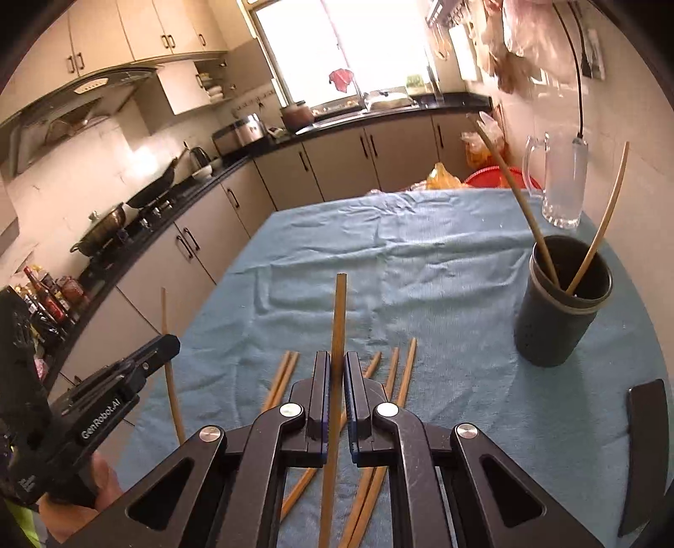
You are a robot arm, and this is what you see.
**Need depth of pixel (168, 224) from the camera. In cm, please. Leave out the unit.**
92.7

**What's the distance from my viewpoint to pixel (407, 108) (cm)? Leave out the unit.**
108.1

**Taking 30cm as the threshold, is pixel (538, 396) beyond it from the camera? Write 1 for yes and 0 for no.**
0

